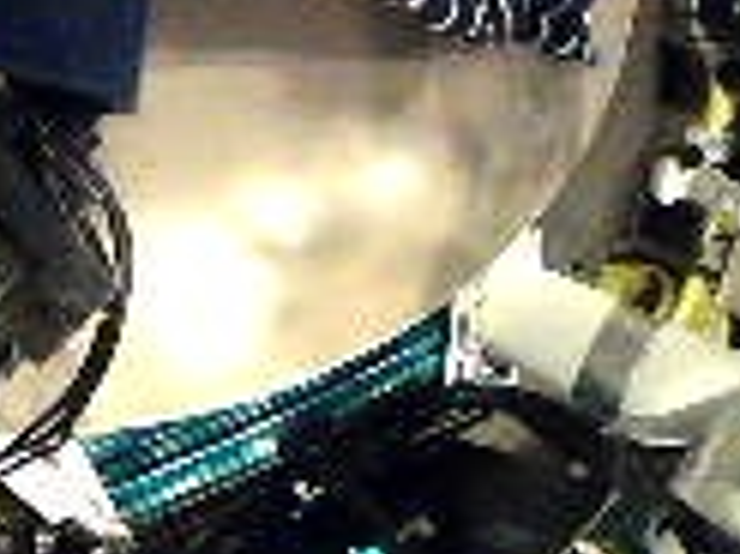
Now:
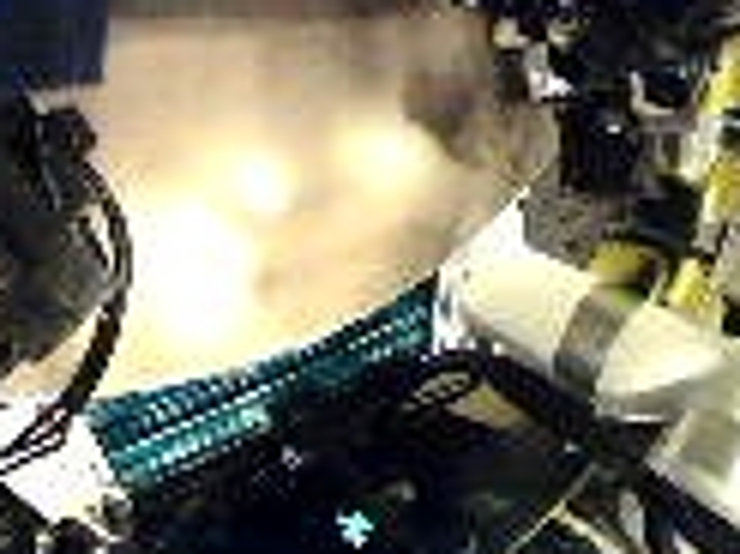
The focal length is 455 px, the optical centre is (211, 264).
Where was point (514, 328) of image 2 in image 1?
[528, 351]
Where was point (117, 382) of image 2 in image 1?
[119, 415]
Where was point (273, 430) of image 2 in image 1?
[283, 463]
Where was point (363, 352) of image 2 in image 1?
[375, 382]
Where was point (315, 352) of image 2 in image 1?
[325, 382]
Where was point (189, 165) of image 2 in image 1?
[207, 198]
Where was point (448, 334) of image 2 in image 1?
[463, 361]
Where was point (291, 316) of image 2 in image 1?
[302, 347]
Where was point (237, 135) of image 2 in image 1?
[258, 170]
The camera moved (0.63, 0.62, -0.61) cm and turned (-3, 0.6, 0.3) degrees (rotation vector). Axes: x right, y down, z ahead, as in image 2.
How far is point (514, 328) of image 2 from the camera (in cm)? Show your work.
In image 1: (528, 351)
Lens distortion: too large to triangulate
Estimated depth ≈ 34.5 cm
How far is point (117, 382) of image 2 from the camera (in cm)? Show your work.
In image 1: (119, 415)
Lens distortion: small
Corrected for the turn = (119, 415) rotated by (3, -0.6, -0.3) degrees = (116, 390)
Parallax in y = 390 - 382 = 8 px, too small to triangulate
Estimated depth ≈ 22.1 cm
